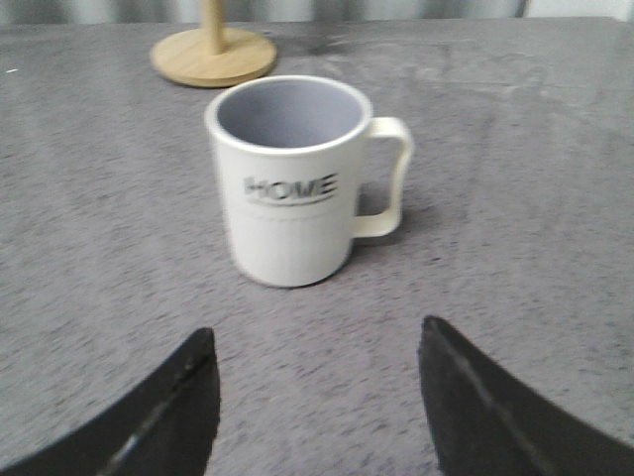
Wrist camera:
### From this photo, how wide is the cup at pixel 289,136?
About 10.8 cm.

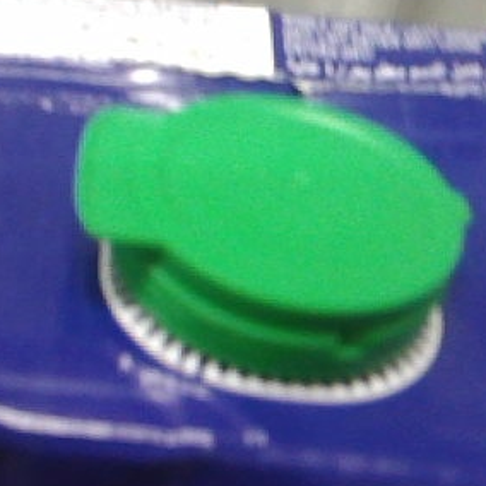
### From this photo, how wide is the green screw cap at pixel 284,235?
About 3.2 cm.

